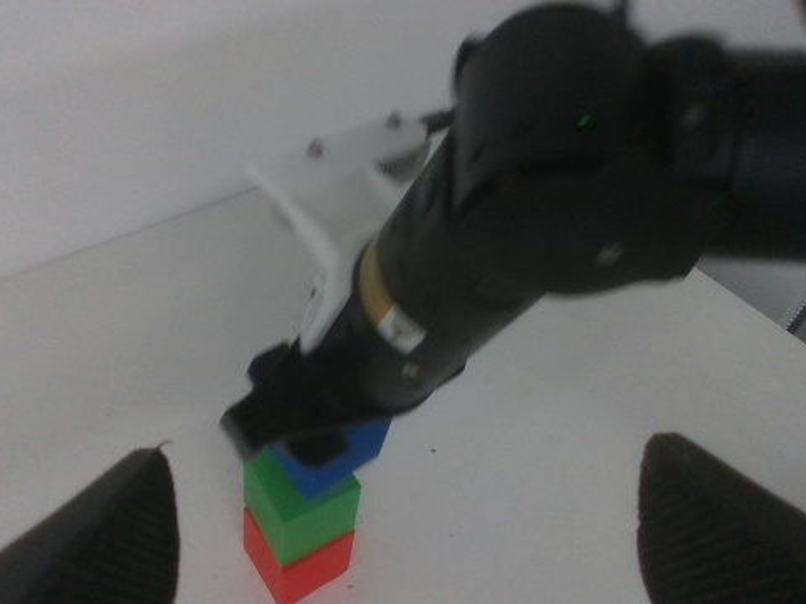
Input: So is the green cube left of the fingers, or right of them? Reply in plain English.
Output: Easy: left.
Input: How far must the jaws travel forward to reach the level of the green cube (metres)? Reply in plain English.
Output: Still 0.240 m.
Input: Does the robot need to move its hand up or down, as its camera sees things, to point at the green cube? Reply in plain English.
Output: Down, in the camera frame.
